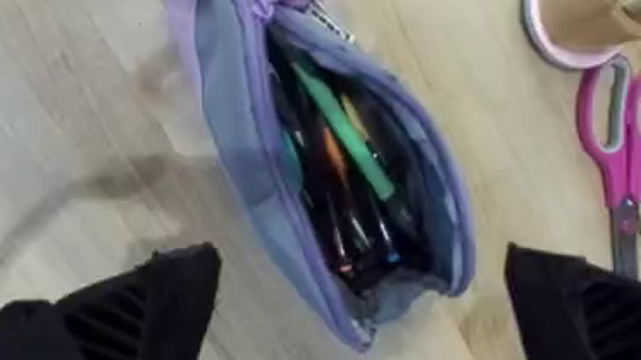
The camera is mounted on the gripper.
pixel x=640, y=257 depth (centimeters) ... 45
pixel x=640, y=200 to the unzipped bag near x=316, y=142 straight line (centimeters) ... 25
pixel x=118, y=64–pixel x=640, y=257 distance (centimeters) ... 38
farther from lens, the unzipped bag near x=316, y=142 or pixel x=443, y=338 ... pixel x=443, y=338
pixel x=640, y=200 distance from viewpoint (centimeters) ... 43
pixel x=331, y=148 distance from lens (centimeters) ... 35
